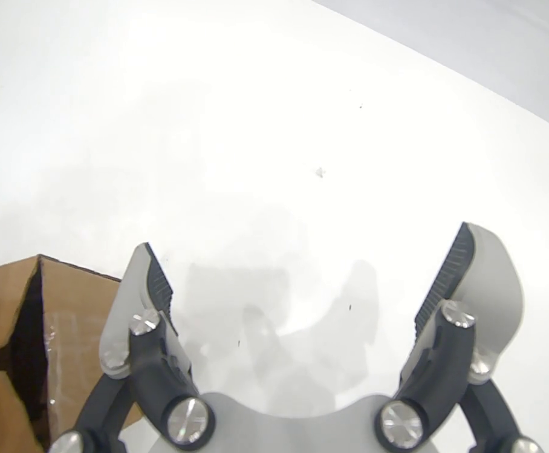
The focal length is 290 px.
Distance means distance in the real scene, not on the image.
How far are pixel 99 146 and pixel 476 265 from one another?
26.4cm

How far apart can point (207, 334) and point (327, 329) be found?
0.258 feet

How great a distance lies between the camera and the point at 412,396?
5.9cm

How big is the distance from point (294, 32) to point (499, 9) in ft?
5.88

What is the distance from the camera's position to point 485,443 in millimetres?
66

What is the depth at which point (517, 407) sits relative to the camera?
6.88 inches

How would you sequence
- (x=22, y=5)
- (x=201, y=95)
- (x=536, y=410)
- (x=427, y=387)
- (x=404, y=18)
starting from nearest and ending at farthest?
1. (x=427, y=387)
2. (x=536, y=410)
3. (x=201, y=95)
4. (x=22, y=5)
5. (x=404, y=18)

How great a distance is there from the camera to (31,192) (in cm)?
22.2

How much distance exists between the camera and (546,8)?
1376 millimetres

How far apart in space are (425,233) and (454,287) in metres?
0.16

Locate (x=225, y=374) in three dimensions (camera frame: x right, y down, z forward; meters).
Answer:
(-0.028, 0.092, 0.181)

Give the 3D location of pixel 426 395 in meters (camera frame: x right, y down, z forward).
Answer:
(0.032, 0.035, 0.058)

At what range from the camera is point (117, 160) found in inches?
9.19

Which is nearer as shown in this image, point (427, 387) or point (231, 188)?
point (427, 387)

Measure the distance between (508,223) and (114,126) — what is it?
33.4 cm

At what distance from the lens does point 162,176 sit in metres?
0.23

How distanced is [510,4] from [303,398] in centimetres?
212.6

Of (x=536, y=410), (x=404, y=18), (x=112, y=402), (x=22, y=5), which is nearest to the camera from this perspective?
(x=112, y=402)

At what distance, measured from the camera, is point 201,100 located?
257 millimetres

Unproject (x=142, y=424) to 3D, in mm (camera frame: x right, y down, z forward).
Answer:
(-76, 116, 169)

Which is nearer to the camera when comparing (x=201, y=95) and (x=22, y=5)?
(x=201, y=95)

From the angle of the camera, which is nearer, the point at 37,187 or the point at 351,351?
the point at 351,351

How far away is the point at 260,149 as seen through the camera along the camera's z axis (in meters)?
0.24
